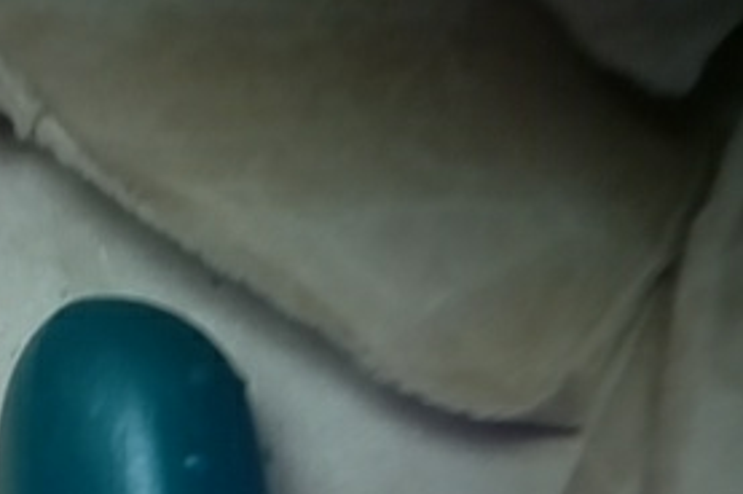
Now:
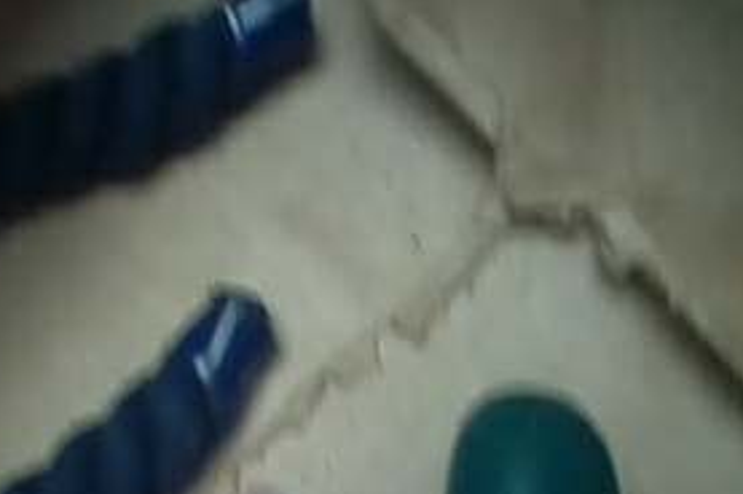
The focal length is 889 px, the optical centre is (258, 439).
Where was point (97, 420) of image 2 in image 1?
out of view
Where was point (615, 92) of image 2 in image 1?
out of view
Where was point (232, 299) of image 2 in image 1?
out of view
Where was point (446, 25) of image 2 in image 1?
out of view
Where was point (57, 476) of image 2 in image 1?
out of view
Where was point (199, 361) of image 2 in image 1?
out of view
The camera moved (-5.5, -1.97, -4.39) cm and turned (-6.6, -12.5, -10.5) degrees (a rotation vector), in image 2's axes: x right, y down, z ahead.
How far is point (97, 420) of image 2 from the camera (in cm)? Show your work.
Match in image 1: out of view, so can't triangulate
Depth ≈ 13.0 cm
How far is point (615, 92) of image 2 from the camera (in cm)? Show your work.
Match in image 1: out of view, so can't triangulate
Depth ≈ 13.5 cm
